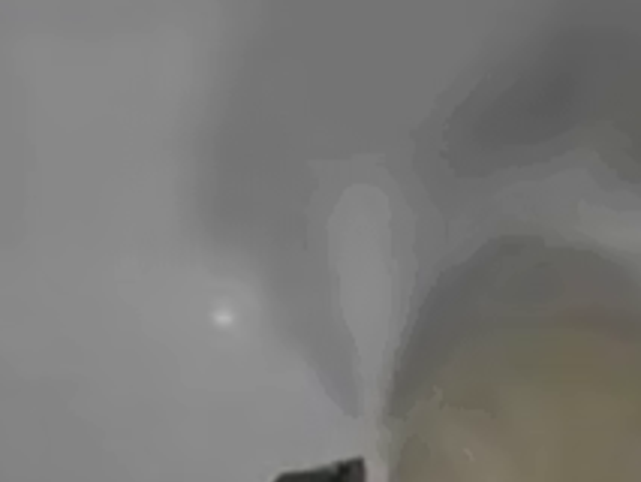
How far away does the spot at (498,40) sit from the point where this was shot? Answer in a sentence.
It's roughly 234 mm from the lens.
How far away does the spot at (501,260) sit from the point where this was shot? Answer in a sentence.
It's roughly 241 mm from the lens.
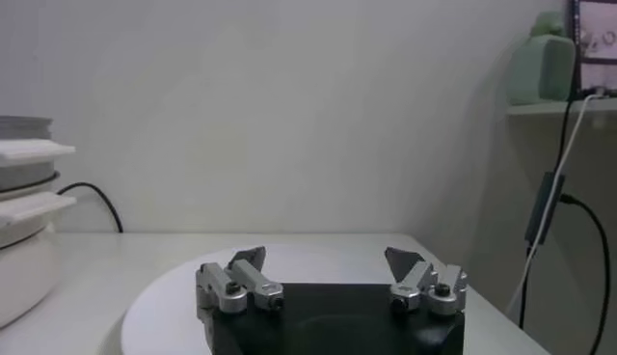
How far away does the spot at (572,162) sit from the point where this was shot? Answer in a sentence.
It's roughly 723 mm from the lens.
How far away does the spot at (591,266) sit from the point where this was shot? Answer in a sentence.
It's roughly 798 mm from the lens.
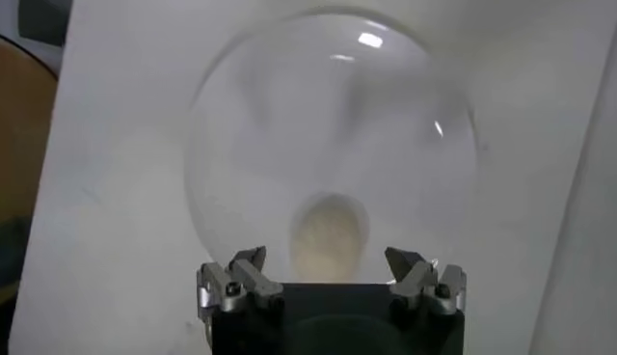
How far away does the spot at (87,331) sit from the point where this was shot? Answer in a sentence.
It's roughly 346 mm from the lens.
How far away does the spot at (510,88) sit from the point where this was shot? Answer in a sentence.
It's roughly 367 mm from the lens.
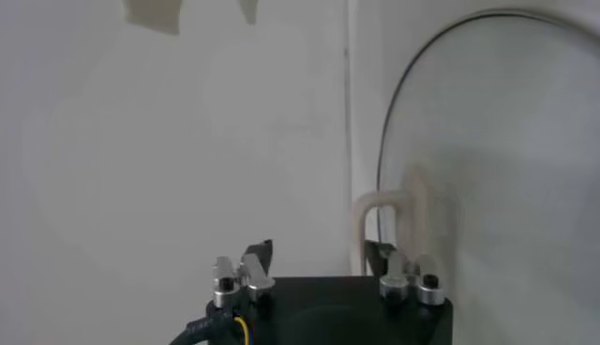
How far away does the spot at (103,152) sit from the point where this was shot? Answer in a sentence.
It's roughly 448 mm from the lens.
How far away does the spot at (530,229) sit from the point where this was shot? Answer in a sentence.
It's roughly 143 mm from the lens.
